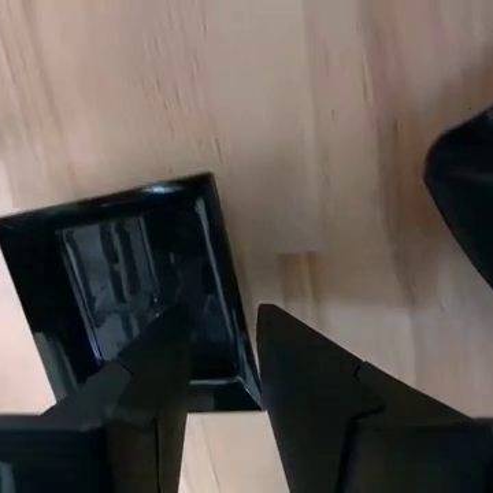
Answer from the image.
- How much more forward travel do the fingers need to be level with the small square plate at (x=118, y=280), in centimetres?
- 2.1 cm more.
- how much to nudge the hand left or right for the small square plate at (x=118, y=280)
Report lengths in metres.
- Roughly 0.031 m left for the small square plate at (x=118, y=280).
